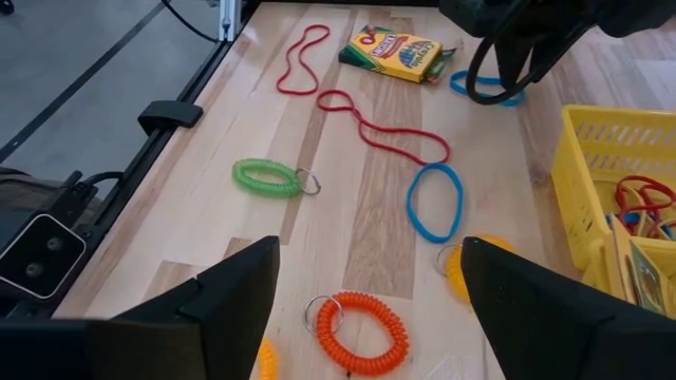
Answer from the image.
After the orange coil at pixel (383,362) and the green coil at pixel (280,190) trade places, the green coil at pixel (280,190) ends up on which side of where it started in the image, left or right?
Answer: Right
Suppose the orange coil at pixel (383,362) is to be moved into the green coil at pixel (280,190)'s column of the photo. Is the needed shift toward the left?
Answer: Yes
If the robot turned its wrist camera as little as possible so that the yellow coil at pixel (451,276) just slipped out of view, would it turn right or left?
Answer: Left
Which sideways direction, right or left, would bring the gripper nearer to the yellow coil at pixel (451,276) as the camera sees it?
Answer: Right
